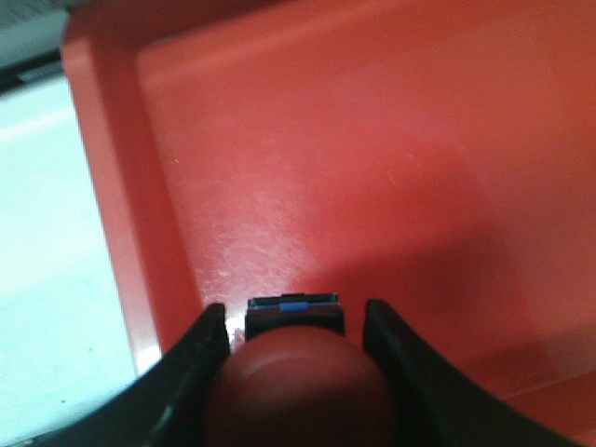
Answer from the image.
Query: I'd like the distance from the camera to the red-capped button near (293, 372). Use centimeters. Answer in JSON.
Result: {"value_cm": 8.7}
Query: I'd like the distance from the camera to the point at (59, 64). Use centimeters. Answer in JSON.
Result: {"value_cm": 24.8}
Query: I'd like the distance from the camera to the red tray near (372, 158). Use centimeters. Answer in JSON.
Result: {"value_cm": 22.8}
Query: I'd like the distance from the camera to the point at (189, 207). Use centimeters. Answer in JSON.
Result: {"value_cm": 22.9}
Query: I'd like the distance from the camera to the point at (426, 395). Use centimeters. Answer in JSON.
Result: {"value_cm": 7.3}
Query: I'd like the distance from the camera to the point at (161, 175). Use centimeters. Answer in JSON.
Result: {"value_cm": 22.9}
